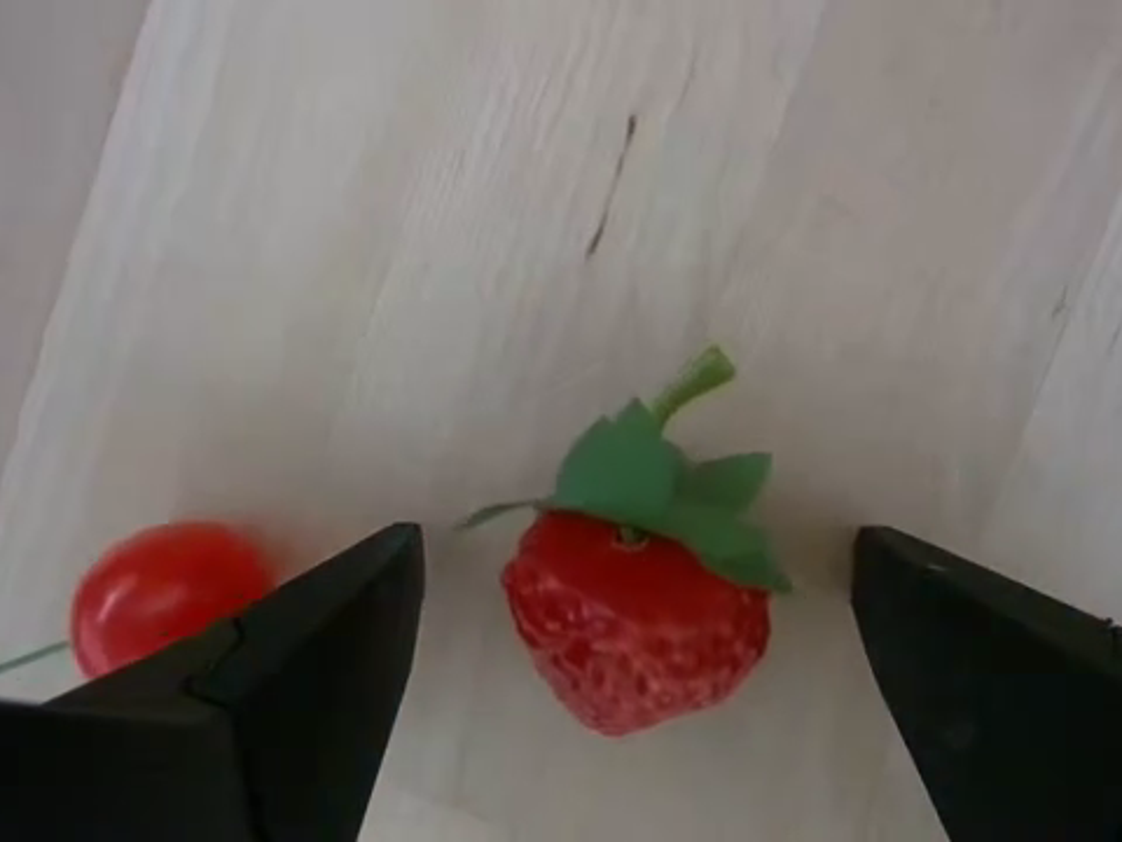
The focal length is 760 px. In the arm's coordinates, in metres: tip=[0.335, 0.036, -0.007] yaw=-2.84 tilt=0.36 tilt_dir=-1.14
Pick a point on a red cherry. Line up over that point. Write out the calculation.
Red cherry: at (164, 592)
Where the gripper would land: (619, 560)
Error right in the picture ≈ -0.057 m
Error up in the picture ≈ -0.001 m
Picture right, in the arm's axes = (cos(yaw), sin(yaw)) = (cos(-2.84), sin(-2.84)) = (-0.955, -0.297)
Picture up, in the arm's axes = (-sin(yaw), cos(yaw)) = (0.297, -0.955)
Move = error right × picture right + error up × picture up = -0.057 × (-0.955, -0.297) + (-0.001) × (0.297, -0.955) = (0.054, 0.018) m
Target = tip + move = (0.335, 0.036) + (0.054, 0.018) = (0.389, 0.054) m
Length of the move = √(0.054² + 0.018²) = 0.057 m
Lined up before the move (within 0.02 m)? 0.057 ≥ 0.02, so no
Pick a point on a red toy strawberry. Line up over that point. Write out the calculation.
Red toy strawberry: at (629, 620)
Where the gripper would land: (619, 560)
Error right in the picture ≈ 0.001 m
Error up in the picture ≈ -0.003 m
Picture right, in the arm's axes = (cos(yaw), sin(yaw)) = (cos(-2.84), sin(-2.84)) = (-0.955, -0.297)
Picture up, in the arm's axes = (-sin(yaw), cos(yaw)) = (0.297, -0.955)
Move = error right × picture right + error up × picture up = 0.001 × (-0.955, -0.297) + (-0.003) × (0.297, -0.955) = (-0.002, 0.003) m
Target = tip + move = (0.335, 0.036) + (-0.002, 0.003) = (0.333, 0.039) m
Length of the move = √((-0.002)² + 0.003²) = 0.004 m
Lined up before the move (within 0.02 m)? 0.004 < 0.02, so yes
